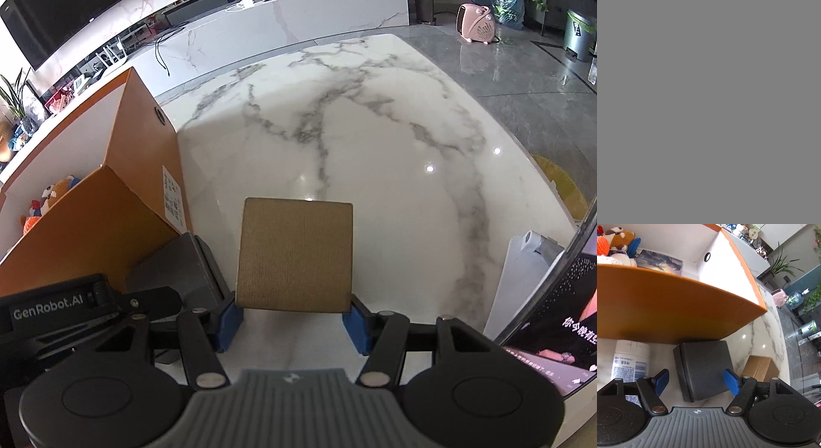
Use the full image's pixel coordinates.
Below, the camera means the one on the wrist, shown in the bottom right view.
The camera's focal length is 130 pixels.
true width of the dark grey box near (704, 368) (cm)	7.1
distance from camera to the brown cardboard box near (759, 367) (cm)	16.6
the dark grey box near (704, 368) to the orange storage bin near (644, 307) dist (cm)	9.2
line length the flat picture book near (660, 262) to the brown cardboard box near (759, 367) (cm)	22.6
